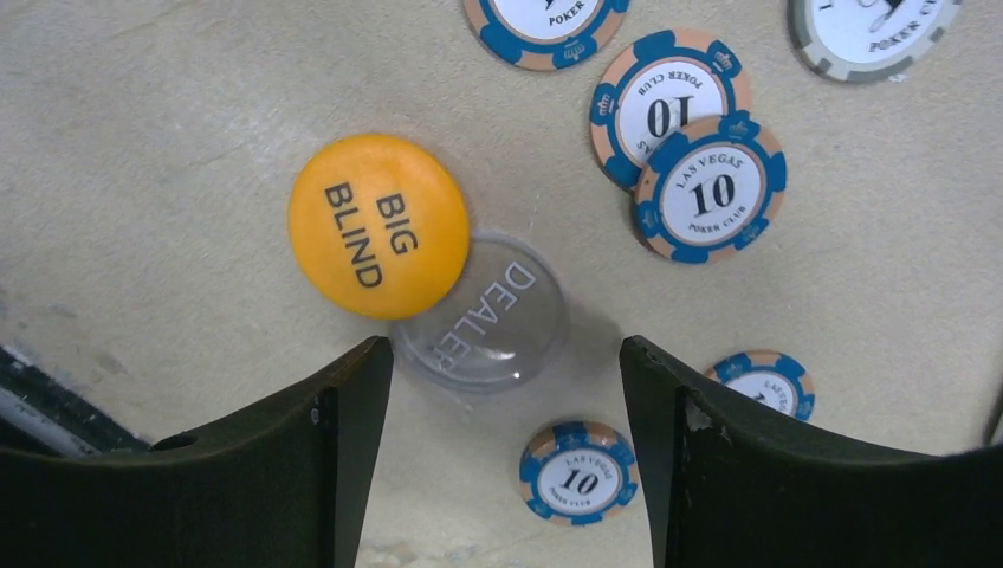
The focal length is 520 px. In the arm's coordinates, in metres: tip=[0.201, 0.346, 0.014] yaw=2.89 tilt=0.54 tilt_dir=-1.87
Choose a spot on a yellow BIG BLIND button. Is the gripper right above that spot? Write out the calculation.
Yellow BIG BLIND button: pixel (380, 226)
Spot straight below the gripper: (505, 341)
Error right in the image ≈ -0.031 m
Error up in the image ≈ 0.036 m
Image right, in the arm's axes = (cos(yaw), sin(yaw)) = (cos(2.89), sin(2.89)) = (-0.969, 0.249)
Image up, in the arm's axes = (-sin(yaw), cos(yaw)) = (-0.249, -0.969)
Move = error right · image right + error up · image up = -0.031 · (-0.969, 0.249) + 0.036 · (-0.249, -0.969) = (0.021, -0.043) m
New position = tip + move = (0.201, 0.346) + (0.021, -0.043) = (0.222, 0.303) m
Length of the move = √(0.021² + (-0.043)²) = 0.048 m
Lined up (within 0.02 m)? 0.048 ≥ 0.02, so no
